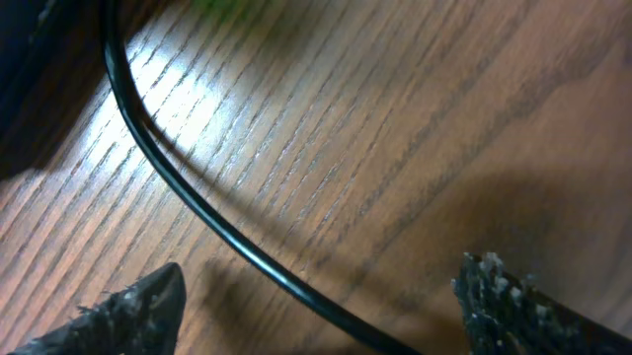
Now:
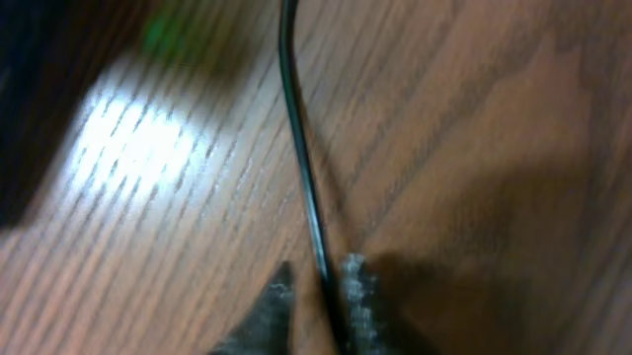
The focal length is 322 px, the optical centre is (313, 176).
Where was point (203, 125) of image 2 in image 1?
[252, 89]
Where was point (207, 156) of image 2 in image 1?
[252, 122]
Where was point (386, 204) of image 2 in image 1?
[428, 197]
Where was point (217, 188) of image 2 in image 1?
[258, 157]
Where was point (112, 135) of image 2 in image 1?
[154, 85]
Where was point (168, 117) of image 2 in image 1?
[216, 75]
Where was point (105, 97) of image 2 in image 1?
[152, 43]
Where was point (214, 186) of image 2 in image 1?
[255, 154]
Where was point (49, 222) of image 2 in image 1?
[77, 168]
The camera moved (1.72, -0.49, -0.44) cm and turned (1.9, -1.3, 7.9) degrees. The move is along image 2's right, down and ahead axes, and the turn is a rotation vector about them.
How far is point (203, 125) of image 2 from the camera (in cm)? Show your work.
Match in image 1: (252, 89)
Lens distortion: small
With the camera's turn undone = (252, 89) rotated by (-1.9, 1.3, -7.9) degrees = (249, 109)
Parallax in x = 249 - 203 = 46 px
Pixels from centre = 249 - 313 = -64 px
Depth = (focal length * move right - pixels from centre * move ahead) / parallax = (322 * 1.72 - (-64) * (-0.44)) / 46 = (553.84 - 28.16) / 46 = 525.68 / 46 = 11.4 cm
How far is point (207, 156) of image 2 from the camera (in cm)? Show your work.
Match in image 1: (252, 122)
Lens distortion: small
With the camera's turn undone = (252, 122) rotated by (-1.9, 1.3, -7.9) degrees = (254, 141)
Parallax in x = 254 - 207 = 47 px
Pixels from centre = 254 - 313 = -59 px
Depth = (focal length * move right - pixels from centre * move ahead) / parallax = (322 * 1.72 - (-59) * (-0.44)) / 47 = (553.84 - 25.96) / 47 = 527.88 / 47 = 11.2 cm
